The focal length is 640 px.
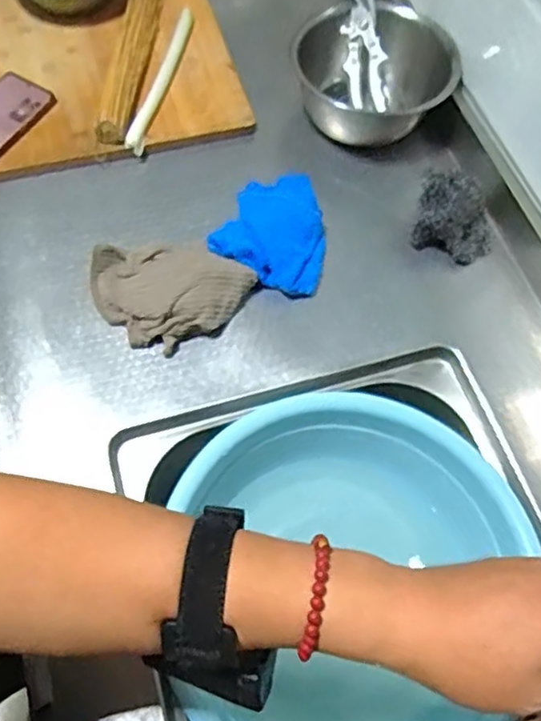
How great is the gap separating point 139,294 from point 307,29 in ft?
1.31

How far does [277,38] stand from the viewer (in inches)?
39.69

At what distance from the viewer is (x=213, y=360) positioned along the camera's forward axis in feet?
2.16

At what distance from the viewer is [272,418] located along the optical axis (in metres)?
0.64

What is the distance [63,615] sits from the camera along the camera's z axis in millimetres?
295

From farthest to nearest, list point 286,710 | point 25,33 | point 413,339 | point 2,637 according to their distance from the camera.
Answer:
point 25,33, point 413,339, point 286,710, point 2,637

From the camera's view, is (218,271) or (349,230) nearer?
(218,271)

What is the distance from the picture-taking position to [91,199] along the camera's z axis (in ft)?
2.39

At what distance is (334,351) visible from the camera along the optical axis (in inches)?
26.38

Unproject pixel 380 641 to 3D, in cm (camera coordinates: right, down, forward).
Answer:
(4.9, 12.7, 29.8)

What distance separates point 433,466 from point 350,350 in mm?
147

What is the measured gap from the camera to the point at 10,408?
0.62 meters

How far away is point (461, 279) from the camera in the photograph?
72.1 centimetres

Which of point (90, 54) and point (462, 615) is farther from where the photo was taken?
point (90, 54)

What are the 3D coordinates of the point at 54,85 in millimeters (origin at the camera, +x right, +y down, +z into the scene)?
(-276, -352, 792)

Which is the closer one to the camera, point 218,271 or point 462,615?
point 462,615

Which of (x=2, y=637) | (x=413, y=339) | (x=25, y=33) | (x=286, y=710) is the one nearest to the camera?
(x=2, y=637)

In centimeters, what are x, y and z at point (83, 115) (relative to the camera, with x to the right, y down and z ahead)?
(-22.1, -29.0, 73.7)

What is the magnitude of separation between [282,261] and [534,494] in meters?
0.34

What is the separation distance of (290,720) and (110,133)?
0.63 metres

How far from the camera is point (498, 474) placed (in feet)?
2.15

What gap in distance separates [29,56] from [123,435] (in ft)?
1.68

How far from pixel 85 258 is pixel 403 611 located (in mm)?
520
